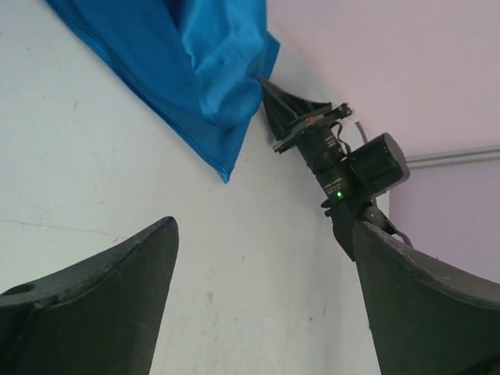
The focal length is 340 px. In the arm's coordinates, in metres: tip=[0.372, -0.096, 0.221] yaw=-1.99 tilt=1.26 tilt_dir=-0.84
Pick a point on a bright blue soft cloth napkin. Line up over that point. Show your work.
Bright blue soft cloth napkin: pixel (189, 50)
Going straight down, the gripper lands at: (65, 238)
Gap right in the picture ≈ 0.096 m
Gap up in the picture ≈ 0.207 m
Picture right, in the arm's axes = (cos(yaw), sin(yaw)) = (cos(-1.99), sin(-1.99)) = (-0.407, -0.913)
Picture up, in the arm's axes = (-sin(yaw), cos(yaw)) = (0.913, -0.407)
Move = gap right · picture right + gap up · picture up = 0.096 · (-0.407, -0.913) + 0.207 · (0.913, -0.407) = (0.150, -0.172) m
Goal = tip + move = (0.372, -0.096) + (0.150, -0.172) = (0.522, -0.268) m
Length of the move = √(0.150² + (-0.172)²) = 0.228 m
Lined up before the move (within 0.02 m)? 0.228 ≥ 0.02, so no
